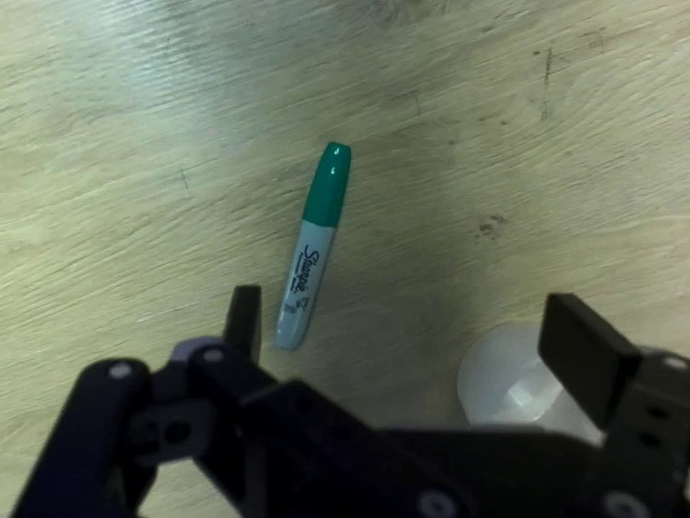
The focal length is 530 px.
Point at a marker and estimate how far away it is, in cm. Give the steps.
Position in the image: (328, 185)
Edge pixels: (288, 348), (339, 144)
Size in the image = sqrt((339 - 288)^2 + (348 - 144)^2) = 210 px
True size: about 14.2 cm
Distance from the camera = focal length * true size / size in the image = 530 * 14.2 / 210 = 35.8 cm
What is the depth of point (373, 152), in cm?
34.7
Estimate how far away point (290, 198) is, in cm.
35.0
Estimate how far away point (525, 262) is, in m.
0.378
